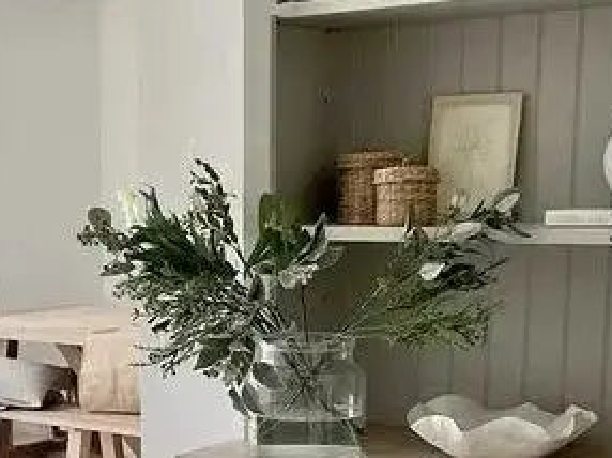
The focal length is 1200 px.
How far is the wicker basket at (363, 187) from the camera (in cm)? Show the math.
Edge pixels: (370, 149), (370, 225)
True span ~ 14.1 cm
Span in the image = 225 - 149 = 76 px
Depth = focal length * true span / span in the image = 1200 * 14.1 / 76 = 222.6 cm
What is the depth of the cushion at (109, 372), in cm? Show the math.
Edge pixels: (114, 329), (114, 413)
True span ~ 32.4 cm
Span in the image = 413 - 329 = 84 px
Depth = focal length * true span / span in the image = 1200 * 32.4 / 84 = 462.9 cm
